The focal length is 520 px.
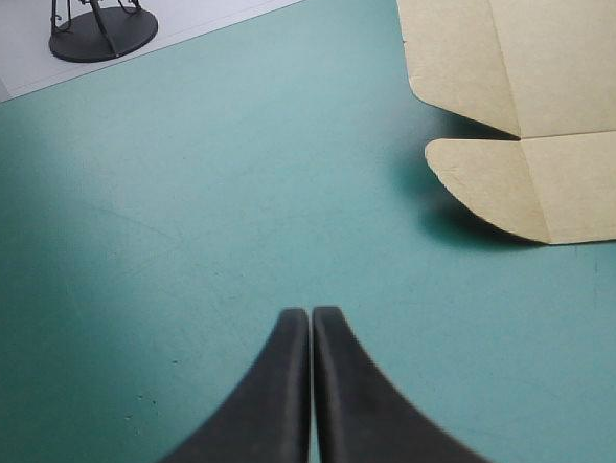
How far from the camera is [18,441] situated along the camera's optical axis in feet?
1.113

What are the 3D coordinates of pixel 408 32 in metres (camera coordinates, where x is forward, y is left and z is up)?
(0.451, -0.088, 0.175)

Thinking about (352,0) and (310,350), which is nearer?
(310,350)

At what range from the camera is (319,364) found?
0.093 meters

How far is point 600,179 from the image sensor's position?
1.412ft

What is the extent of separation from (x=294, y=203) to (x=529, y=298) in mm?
203

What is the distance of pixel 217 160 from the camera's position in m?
0.506

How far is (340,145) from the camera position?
0.506 m

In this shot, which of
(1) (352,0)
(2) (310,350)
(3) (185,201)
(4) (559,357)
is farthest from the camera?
(1) (352,0)

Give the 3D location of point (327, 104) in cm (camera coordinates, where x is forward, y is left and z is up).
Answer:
(55.1, -2.1, 13.7)

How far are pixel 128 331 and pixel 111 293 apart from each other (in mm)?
41

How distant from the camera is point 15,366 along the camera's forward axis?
0.375m

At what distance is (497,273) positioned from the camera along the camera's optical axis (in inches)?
15.46

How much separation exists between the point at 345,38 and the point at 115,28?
7.546 ft

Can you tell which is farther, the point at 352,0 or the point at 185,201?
the point at 352,0

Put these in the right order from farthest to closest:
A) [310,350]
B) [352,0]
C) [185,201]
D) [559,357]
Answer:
1. [352,0]
2. [185,201]
3. [559,357]
4. [310,350]

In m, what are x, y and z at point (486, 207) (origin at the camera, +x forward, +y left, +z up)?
(0.407, -0.140, 0.019)

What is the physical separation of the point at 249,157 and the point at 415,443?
45.5 centimetres

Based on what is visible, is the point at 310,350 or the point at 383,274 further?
the point at 383,274

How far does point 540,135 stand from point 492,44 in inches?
3.78

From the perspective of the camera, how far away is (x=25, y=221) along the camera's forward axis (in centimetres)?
47.1

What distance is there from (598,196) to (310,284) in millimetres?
245

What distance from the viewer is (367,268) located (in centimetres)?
40.6
